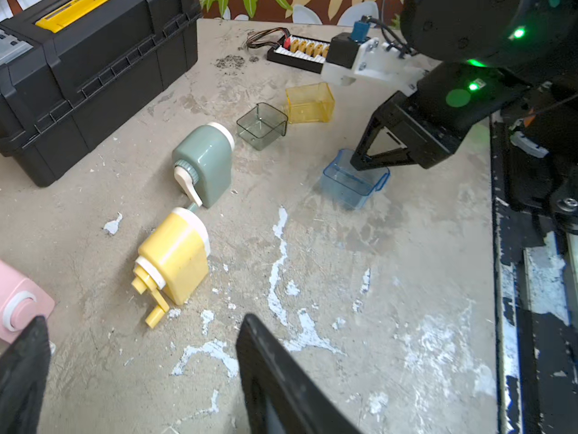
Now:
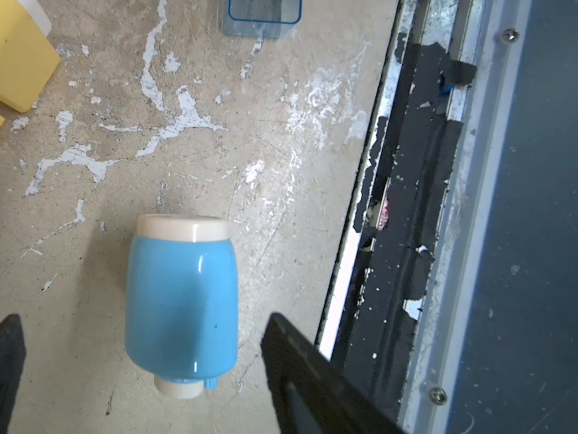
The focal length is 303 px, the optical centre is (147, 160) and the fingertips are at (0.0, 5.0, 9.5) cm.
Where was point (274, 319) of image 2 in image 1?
out of view
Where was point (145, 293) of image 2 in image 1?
out of view
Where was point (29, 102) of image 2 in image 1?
[184, 298]
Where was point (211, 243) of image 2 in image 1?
out of view
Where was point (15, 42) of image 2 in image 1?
[193, 260]
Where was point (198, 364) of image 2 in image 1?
out of view
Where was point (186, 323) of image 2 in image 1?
out of view
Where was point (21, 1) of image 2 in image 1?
[202, 238]
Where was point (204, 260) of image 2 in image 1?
out of view
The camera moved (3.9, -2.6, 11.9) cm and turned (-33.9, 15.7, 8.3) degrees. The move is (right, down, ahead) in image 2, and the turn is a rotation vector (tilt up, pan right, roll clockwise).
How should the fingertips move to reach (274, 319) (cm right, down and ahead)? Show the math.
In image 1: out of view, so can't triangulate
Estimated depth ≈ 8.4 cm
Right of the camera ≈ 3.5 cm
Down from the camera ≈ 4.1 cm
From the fingertips = (right, down, depth) − fingertips = (3.5, 4.1, 8.4) − (0.0, 5.0, 9.5) = (3.5, -0.9, -1.1) cm
Would closing now pinch that exact spot? maybe
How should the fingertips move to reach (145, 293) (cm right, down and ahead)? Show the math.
In image 1: out of view, so can't triangulate
Estimated depth ≈ 13.8 cm
Right of the camera ≈ -0.1 cm
Down from the camera ≈ 5.7 cm
From the fingertips = (right, down, depth) − fingertips = (-0.1, 5.7, 13.8) − (0.0, 5.0, 9.5) = (-0.1, 0.7, 4.3) cm
Would closing now pinch that exact spot? no
